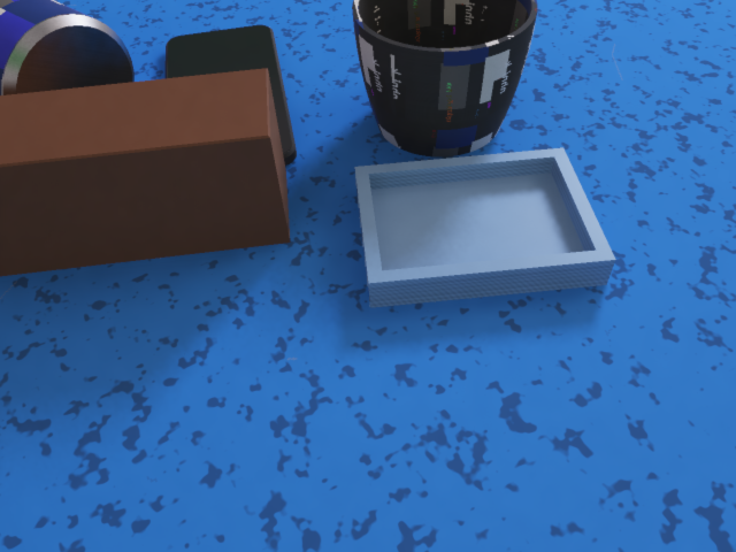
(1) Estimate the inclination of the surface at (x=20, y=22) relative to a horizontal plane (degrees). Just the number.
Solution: 11
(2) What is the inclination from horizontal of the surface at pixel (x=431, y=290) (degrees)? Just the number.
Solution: 90
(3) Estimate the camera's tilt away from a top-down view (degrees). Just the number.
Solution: 41
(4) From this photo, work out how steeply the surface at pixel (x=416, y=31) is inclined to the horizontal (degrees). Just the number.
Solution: 81
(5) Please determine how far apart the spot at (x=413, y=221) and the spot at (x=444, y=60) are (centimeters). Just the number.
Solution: 7
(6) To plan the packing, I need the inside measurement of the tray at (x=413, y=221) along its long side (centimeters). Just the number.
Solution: 9
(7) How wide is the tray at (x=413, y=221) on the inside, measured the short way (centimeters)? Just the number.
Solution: 6
